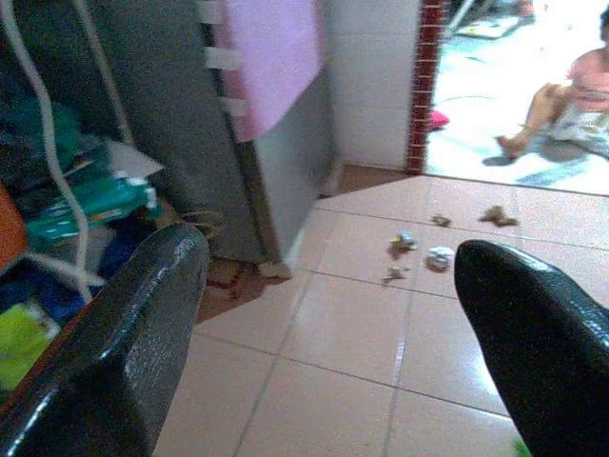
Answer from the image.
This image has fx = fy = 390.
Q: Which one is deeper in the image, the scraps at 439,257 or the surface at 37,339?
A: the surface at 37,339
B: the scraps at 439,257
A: B
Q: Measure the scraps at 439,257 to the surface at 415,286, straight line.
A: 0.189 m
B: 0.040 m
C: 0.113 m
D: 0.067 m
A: C
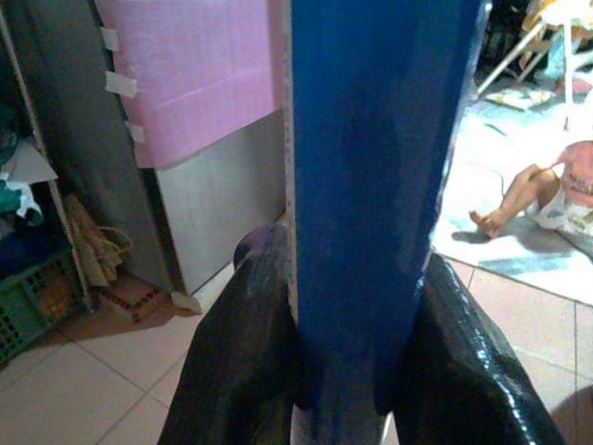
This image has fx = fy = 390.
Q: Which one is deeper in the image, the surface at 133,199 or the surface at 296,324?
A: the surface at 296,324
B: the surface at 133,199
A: B
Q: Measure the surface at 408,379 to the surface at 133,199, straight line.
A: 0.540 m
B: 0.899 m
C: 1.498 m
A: B
